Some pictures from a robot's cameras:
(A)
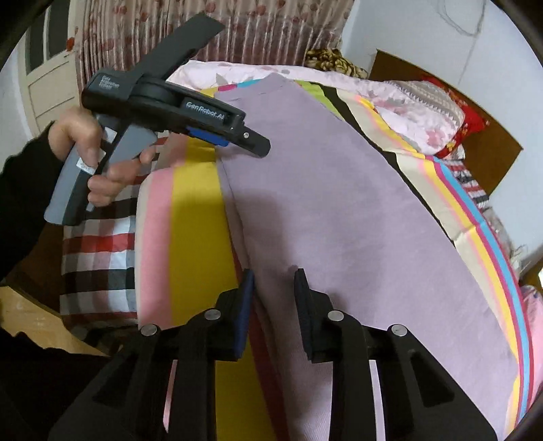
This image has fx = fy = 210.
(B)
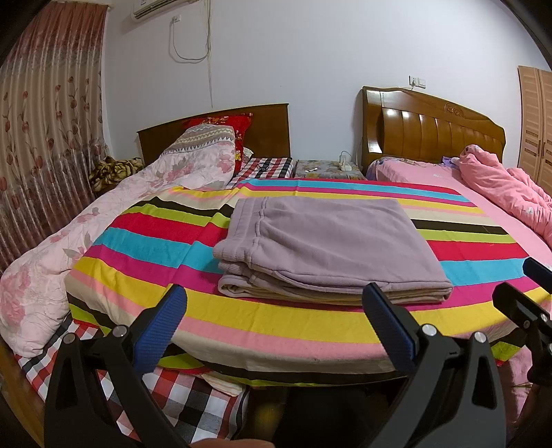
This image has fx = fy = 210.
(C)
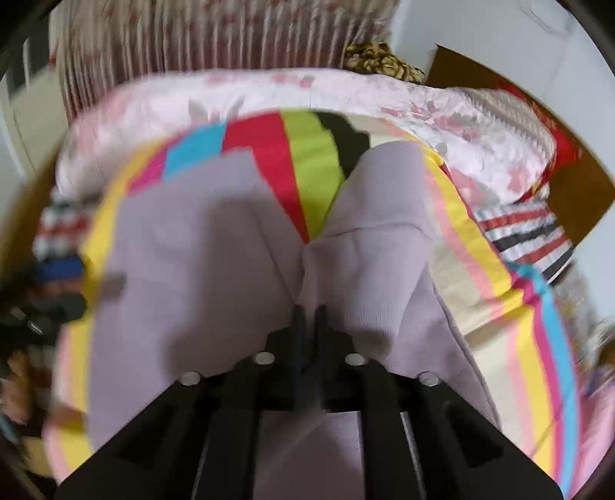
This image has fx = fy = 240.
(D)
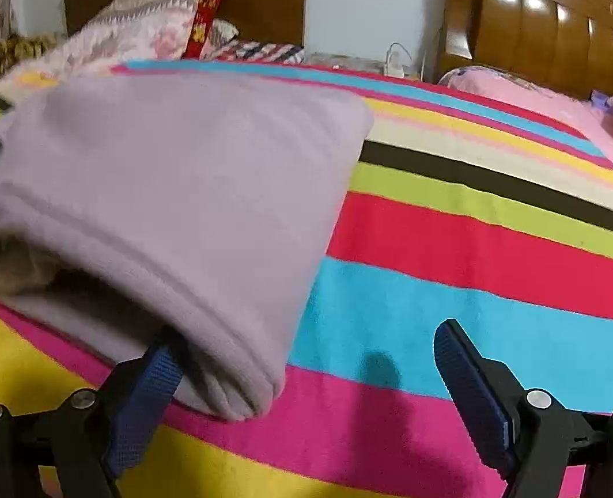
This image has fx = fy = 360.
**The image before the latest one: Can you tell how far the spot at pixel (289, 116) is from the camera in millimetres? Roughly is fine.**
223

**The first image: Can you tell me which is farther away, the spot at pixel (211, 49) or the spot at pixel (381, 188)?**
spot at pixel (211, 49)

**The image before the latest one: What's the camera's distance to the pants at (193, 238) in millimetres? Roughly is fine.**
151

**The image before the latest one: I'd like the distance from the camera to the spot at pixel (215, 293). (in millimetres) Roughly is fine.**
125

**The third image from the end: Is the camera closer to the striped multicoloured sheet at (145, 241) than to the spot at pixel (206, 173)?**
Yes.

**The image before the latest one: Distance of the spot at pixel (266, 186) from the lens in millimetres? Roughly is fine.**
170

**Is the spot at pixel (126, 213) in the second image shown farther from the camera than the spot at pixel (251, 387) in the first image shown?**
Yes.

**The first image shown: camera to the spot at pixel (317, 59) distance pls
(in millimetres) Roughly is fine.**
1442

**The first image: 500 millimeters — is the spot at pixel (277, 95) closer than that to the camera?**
Yes.

